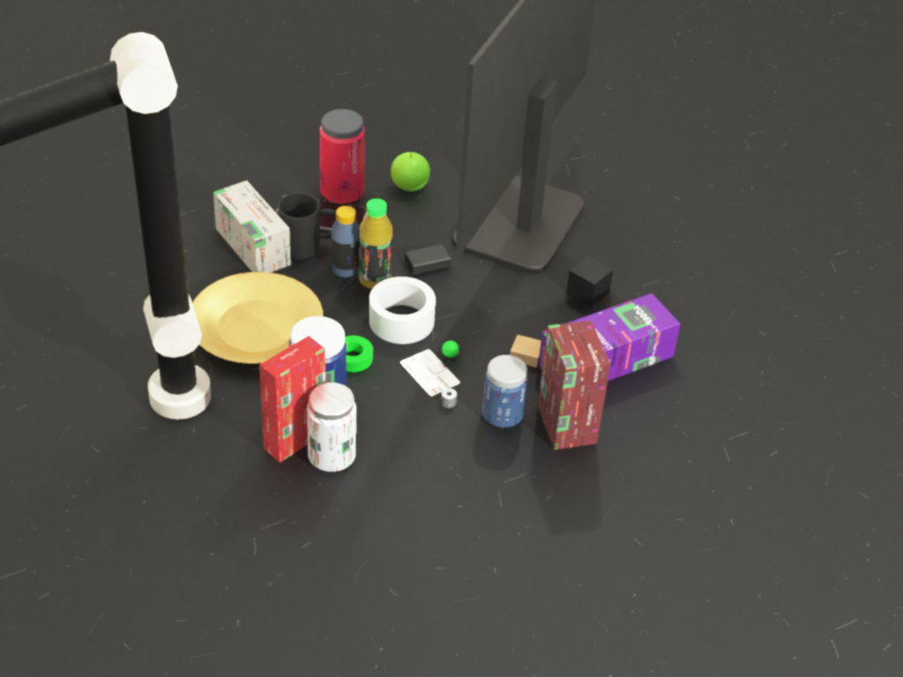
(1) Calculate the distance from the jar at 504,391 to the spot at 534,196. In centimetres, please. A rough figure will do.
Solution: 45 cm
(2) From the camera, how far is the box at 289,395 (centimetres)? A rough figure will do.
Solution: 209 cm
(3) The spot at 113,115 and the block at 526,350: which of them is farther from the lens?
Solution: The spot at 113,115
